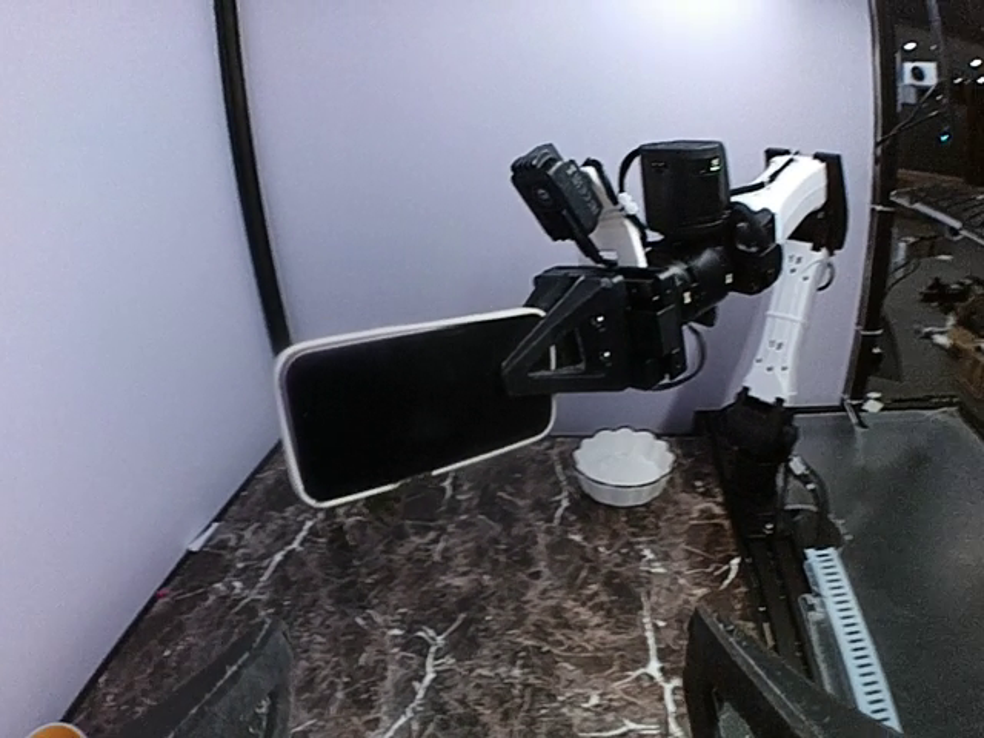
The phone lies to the gripper's left.
The along-axis distance from the fingertips to the phone works out to 15cm.
